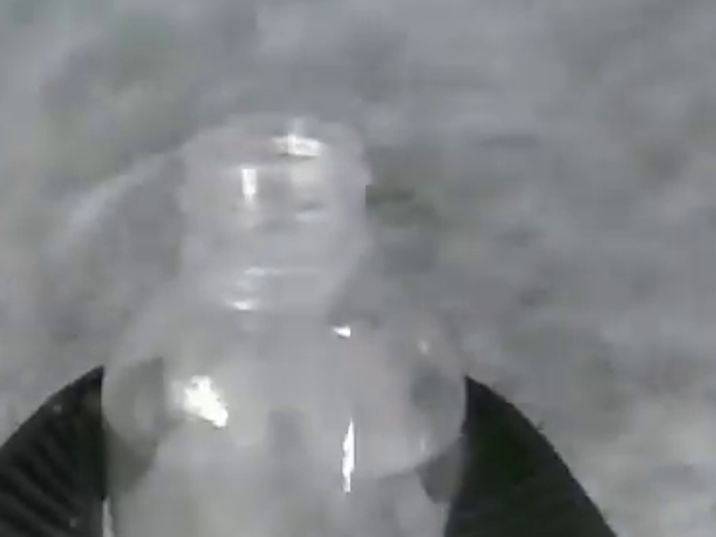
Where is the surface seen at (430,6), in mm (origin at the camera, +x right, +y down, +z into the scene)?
(9, -31, 105)

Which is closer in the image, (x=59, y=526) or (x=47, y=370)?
(x=59, y=526)

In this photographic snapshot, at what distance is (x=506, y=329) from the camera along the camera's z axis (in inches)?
4.86

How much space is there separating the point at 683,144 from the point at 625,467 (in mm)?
50

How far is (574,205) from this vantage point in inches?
4.57

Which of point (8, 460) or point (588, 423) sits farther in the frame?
point (588, 423)

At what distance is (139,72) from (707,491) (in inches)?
4.03

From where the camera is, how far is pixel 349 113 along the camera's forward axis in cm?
11.0

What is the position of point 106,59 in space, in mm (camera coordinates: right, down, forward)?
(-31, -26, 106)

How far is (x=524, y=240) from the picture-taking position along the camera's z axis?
0.387 feet

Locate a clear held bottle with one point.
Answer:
[279,286]

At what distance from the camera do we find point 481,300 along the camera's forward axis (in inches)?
4.78

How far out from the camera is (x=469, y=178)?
4.49 inches

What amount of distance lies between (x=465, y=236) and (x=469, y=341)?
0.61 inches

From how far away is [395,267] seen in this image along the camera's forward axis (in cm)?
11.9

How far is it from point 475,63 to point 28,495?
0.242 feet

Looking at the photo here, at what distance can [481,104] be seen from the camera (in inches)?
4.33
